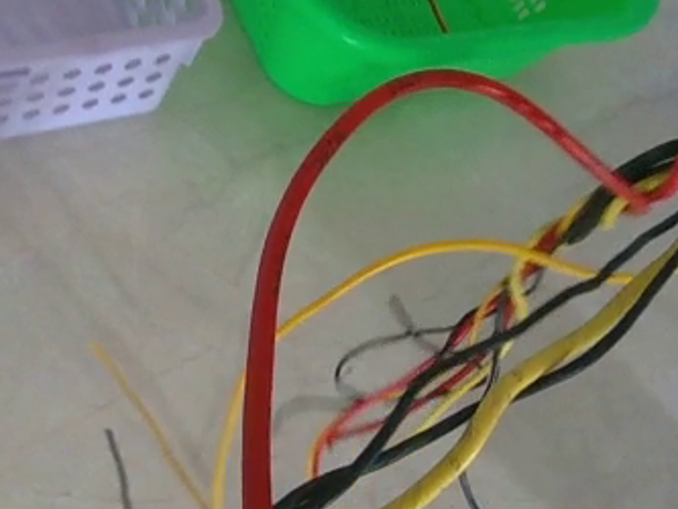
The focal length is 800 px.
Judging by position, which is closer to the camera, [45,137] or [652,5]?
[45,137]

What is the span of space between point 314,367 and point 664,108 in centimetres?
36.9

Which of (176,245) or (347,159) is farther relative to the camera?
(347,159)

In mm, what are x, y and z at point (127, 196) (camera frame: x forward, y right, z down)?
(390, -106, -29)

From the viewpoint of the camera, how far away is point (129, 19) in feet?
1.382

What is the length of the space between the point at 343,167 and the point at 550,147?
161 mm

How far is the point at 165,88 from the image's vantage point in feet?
1.306

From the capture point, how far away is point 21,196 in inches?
14.37

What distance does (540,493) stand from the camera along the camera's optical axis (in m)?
0.423

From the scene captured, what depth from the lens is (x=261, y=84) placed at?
0.458m

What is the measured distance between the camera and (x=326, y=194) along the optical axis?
0.445 m

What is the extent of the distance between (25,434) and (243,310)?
120mm

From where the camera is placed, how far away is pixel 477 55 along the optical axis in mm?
413

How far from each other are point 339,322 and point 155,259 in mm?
99

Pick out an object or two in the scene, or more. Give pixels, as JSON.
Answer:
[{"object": "red strand", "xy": [269, 281]}]

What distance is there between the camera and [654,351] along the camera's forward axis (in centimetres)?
50.3

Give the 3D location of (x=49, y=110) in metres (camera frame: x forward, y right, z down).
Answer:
(0.364, -0.136, -0.068)

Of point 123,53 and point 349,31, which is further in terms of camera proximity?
point 349,31
